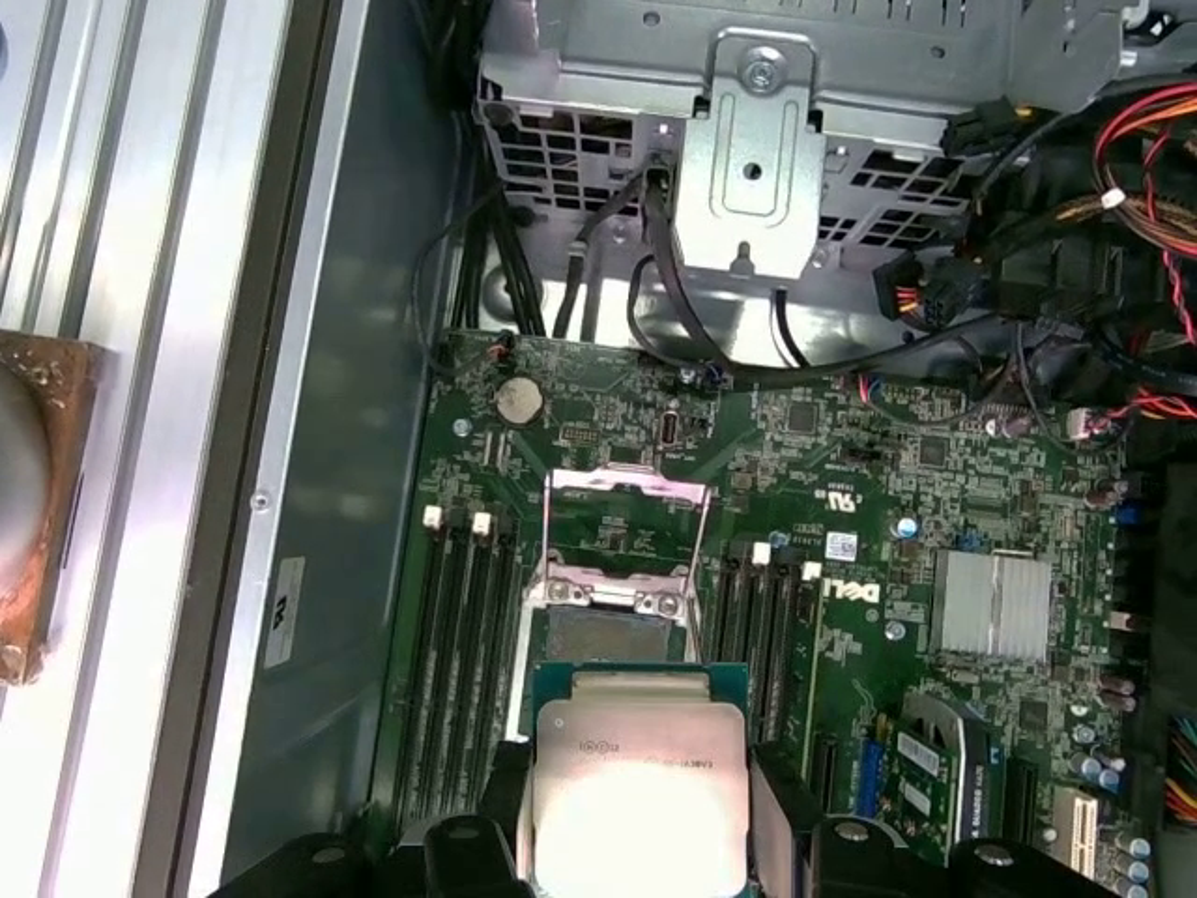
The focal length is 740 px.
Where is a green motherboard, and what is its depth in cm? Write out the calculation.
Position in the image: (829, 534)
Endpoints: (399, 583), (1105, 625)
Span in pixels = sqrt((1105 - 399)^2 + (625 - 583)^2) = 707 px
Real span ≈ 30.1 cm
Depth = focal length * real span / span in pixels = 740 * 30.1 / 707 = 31.5 cm
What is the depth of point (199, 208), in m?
0.358
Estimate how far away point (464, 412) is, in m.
0.325
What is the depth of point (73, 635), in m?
0.334
